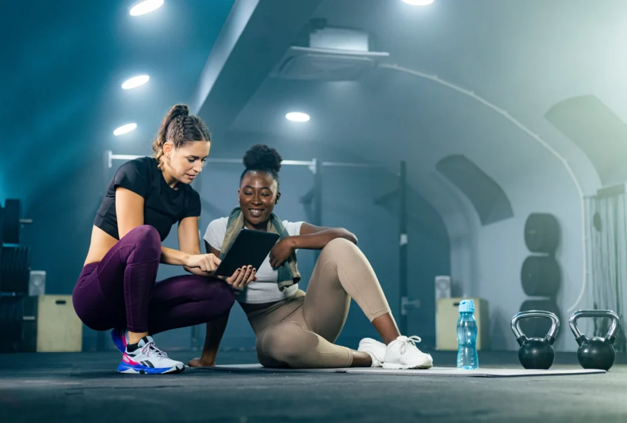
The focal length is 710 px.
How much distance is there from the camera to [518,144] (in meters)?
5.76

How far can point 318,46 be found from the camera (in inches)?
187

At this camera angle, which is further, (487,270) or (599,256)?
(487,270)

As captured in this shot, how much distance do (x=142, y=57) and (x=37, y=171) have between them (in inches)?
84.1

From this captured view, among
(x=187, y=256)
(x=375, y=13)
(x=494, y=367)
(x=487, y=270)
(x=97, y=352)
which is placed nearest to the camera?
(x=187, y=256)

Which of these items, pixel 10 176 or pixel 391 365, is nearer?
pixel 391 365

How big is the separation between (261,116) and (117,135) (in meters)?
1.40

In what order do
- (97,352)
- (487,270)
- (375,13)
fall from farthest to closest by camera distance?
1. (487,270)
2. (97,352)
3. (375,13)

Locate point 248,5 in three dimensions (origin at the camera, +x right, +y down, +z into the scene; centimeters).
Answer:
(-37, -117, 402)

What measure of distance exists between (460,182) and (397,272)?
147 centimetres

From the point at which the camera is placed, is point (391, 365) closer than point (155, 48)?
Yes

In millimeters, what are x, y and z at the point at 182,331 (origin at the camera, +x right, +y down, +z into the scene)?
(-1373, 1260, 7449)

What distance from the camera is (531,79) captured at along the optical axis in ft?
16.2

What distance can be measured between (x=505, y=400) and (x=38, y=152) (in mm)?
5192

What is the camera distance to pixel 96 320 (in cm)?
236

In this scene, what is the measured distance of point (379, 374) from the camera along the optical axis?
2.29 metres

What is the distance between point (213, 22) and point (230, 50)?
310mm

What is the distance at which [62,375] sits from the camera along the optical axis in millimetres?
2467

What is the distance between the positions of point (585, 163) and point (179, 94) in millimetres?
3323

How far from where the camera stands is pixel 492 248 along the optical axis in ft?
22.4

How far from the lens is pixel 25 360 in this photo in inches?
162

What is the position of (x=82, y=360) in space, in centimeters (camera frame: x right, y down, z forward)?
(-131, 84, 401)

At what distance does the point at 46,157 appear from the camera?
246 inches
